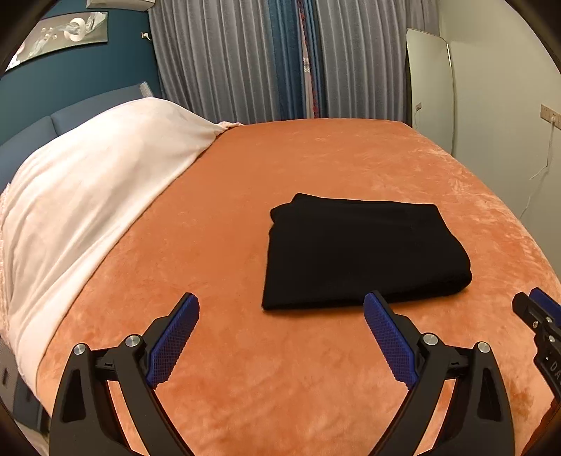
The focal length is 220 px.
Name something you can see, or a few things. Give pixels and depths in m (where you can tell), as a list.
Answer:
- white duvet (90,196)
- tall mirror (432,91)
- black pants (360,250): 0.313 m
- orange bedspread (245,217): 0.473 m

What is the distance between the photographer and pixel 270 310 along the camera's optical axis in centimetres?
28.8

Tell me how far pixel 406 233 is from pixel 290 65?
179.1 cm

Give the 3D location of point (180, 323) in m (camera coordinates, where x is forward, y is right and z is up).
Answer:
(0.090, -0.049, -0.042)

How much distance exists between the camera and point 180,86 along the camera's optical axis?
159.9cm

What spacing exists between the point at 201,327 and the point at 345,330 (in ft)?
0.647

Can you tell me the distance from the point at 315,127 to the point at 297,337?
3.714 feet

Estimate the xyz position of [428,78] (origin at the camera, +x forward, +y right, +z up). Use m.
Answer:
(1.578, 1.739, 1.874)

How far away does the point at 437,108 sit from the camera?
64.14 inches

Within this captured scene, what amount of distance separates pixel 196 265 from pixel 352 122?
1.238 meters

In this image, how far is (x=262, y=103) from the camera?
1672mm

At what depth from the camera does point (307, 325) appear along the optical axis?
10.42 inches

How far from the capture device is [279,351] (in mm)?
241

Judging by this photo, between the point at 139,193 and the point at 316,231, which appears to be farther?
the point at 139,193

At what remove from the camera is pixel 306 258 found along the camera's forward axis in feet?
1.024

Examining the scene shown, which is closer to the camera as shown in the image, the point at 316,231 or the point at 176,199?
the point at 316,231

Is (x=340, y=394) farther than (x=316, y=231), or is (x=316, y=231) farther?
(x=316, y=231)

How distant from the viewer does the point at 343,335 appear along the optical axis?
24.5 centimetres
